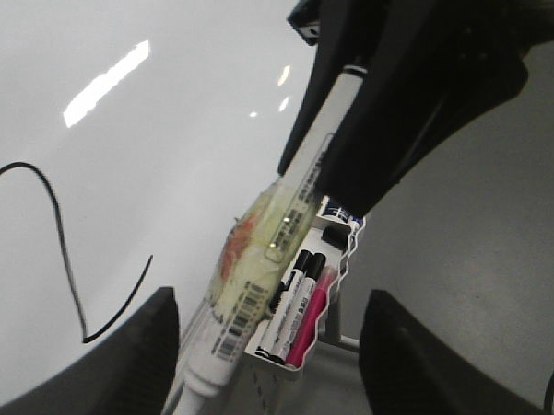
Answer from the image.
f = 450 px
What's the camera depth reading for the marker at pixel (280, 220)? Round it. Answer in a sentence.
The marker at pixel (280, 220) lies at roughly 14 cm from the camera.
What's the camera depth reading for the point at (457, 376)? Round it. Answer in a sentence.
The point at (457, 376) lies at roughly 8 cm from the camera.
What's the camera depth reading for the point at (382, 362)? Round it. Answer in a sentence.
The point at (382, 362) lies at roughly 10 cm from the camera.
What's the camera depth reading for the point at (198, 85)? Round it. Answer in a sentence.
The point at (198, 85) lies at roughly 35 cm from the camera.
